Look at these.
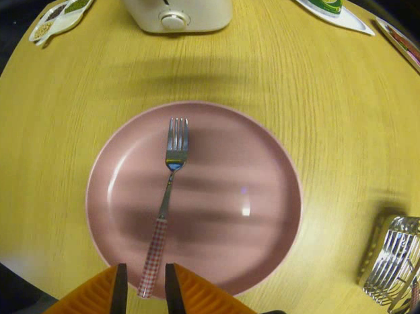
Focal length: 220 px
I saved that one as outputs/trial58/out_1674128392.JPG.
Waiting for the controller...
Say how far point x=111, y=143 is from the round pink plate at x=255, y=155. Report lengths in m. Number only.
0.140
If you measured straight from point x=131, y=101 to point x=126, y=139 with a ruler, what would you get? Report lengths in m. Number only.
0.063
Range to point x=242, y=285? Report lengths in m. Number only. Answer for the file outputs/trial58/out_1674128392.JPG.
0.166
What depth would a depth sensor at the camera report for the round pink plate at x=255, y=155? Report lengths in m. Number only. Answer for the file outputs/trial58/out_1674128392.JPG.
0.203
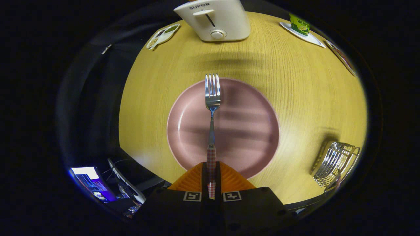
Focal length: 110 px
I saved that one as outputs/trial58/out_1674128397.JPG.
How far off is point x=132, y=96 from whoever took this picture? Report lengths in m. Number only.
0.302
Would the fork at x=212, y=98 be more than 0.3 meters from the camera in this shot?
nope
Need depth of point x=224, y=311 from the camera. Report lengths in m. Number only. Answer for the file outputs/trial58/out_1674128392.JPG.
0.079
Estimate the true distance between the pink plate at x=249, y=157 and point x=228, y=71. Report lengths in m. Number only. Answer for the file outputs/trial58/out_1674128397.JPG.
0.191
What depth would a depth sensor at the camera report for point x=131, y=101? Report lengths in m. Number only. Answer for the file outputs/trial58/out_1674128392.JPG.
0.240
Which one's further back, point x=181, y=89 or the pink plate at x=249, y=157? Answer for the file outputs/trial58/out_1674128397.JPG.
point x=181, y=89
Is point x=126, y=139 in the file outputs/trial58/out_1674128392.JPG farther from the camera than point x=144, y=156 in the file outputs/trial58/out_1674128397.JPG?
nope
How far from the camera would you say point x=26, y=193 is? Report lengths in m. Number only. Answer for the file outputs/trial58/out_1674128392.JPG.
0.232
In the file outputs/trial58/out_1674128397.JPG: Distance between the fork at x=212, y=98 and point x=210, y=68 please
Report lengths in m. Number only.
0.090
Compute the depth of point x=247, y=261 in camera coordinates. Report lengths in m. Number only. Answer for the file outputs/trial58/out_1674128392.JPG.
0.183
